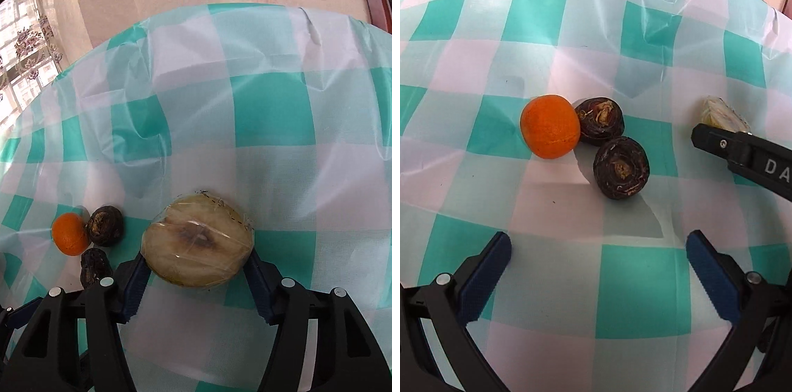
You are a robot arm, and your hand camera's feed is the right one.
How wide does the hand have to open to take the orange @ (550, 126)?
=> 40 millimetres.
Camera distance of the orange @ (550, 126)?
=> 130 millimetres.
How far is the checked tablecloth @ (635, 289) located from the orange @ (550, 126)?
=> 110 millimetres.
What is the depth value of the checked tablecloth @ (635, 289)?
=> 108 millimetres.
